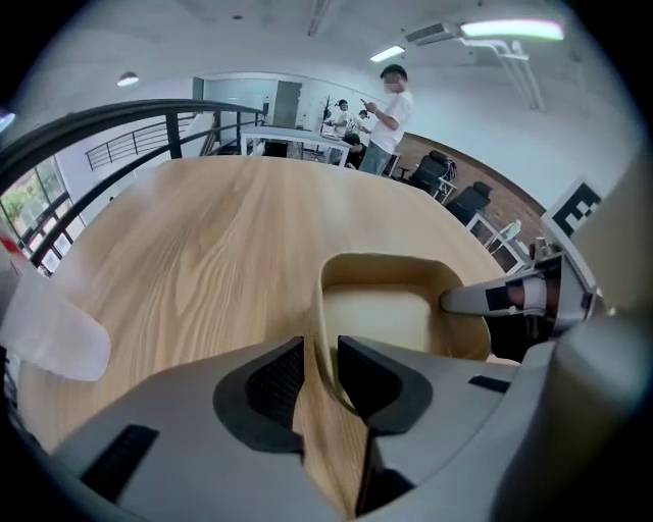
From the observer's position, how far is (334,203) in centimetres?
30.6

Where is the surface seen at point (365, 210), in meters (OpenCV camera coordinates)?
(0.094, -0.110, 0.319)

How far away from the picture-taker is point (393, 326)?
0.424 feet

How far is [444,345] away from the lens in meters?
0.125

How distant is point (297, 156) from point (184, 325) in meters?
3.761

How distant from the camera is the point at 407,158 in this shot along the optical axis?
310.7 centimetres

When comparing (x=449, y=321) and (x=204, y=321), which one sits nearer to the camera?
(x=204, y=321)

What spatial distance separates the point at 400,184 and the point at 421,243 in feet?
1.553

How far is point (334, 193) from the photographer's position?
344 mm

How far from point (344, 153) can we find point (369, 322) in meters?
1.817

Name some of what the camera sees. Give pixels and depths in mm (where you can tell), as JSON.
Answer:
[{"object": "person", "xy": [388, 113]}, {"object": "plate", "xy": [378, 311], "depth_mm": 134}]

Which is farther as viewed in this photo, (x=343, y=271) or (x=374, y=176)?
(x=374, y=176)

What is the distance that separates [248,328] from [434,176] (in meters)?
2.824

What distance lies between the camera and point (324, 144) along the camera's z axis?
133.8 cm

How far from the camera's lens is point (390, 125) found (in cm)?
99.1

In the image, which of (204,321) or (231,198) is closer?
(204,321)

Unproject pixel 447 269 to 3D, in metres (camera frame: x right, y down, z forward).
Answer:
(0.136, 0.009, 0.141)

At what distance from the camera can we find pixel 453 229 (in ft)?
1.352
